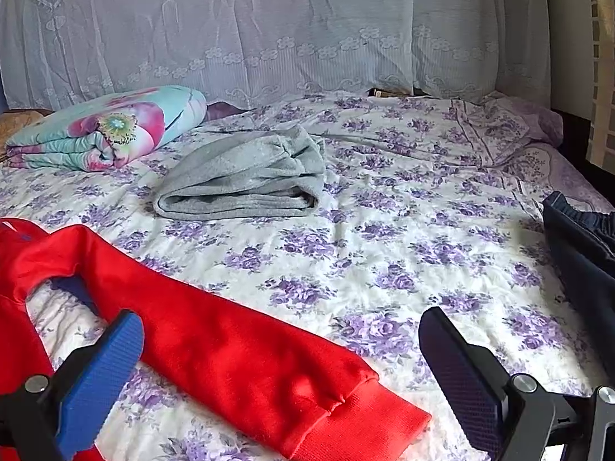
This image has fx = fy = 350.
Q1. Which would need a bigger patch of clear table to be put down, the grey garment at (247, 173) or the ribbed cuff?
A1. the grey garment

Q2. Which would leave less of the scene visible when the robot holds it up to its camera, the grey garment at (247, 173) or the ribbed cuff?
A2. the grey garment

